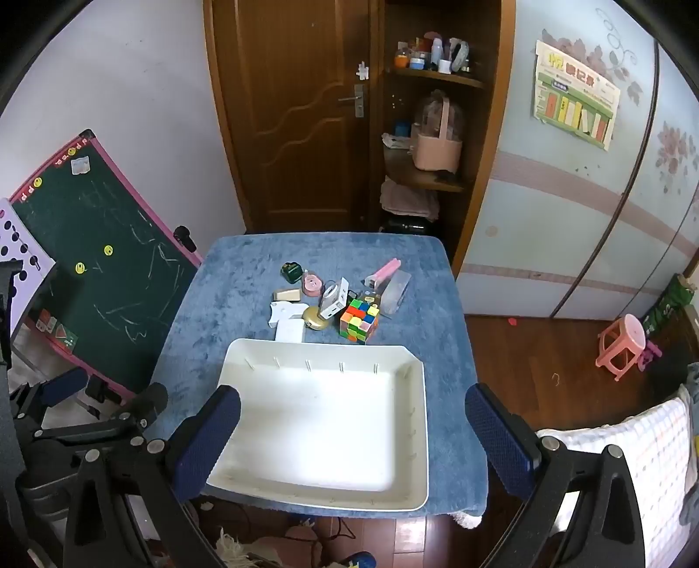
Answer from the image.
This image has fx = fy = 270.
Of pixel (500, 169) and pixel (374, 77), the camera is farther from pixel (374, 77).
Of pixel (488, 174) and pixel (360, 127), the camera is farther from pixel (360, 127).
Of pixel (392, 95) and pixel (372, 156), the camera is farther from pixel (372, 156).
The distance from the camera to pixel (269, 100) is 1.04 m.
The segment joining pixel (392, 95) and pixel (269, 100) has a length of 0.63 m.
